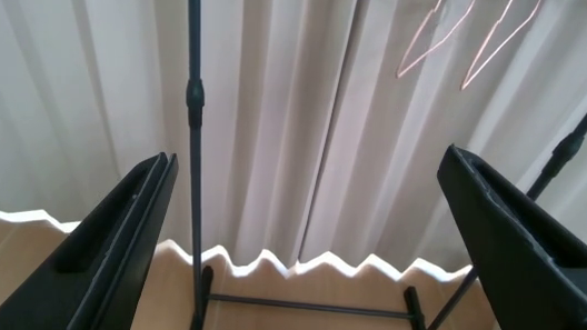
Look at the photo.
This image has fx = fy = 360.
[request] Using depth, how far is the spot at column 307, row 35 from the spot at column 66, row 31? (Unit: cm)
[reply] Approximately 59.4 cm.
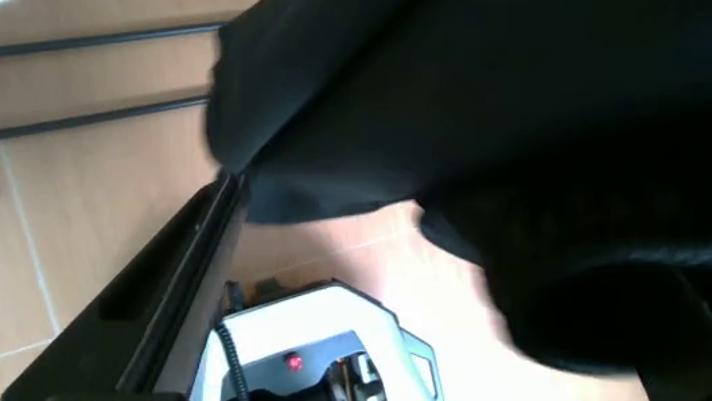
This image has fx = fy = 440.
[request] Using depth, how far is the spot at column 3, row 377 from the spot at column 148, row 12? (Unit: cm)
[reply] Approximately 82.0 cm.
